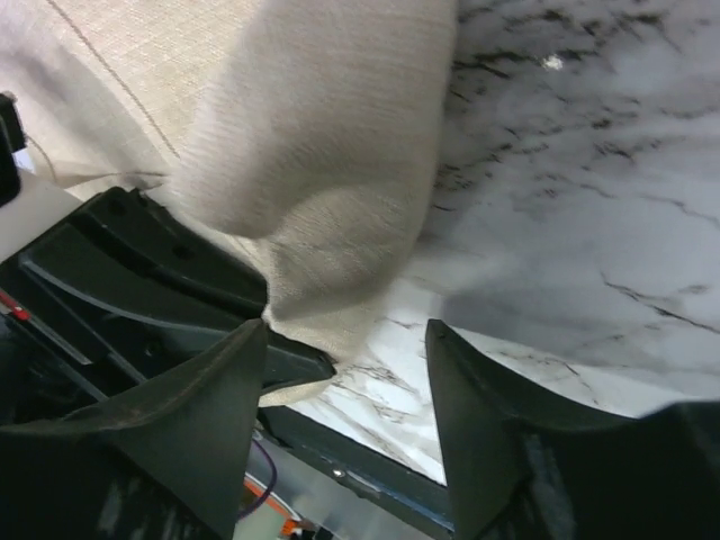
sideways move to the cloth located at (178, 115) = left by 5.5 cm
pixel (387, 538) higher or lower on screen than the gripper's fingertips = lower
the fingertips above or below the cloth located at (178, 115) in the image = below
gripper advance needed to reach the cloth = 5.4 cm
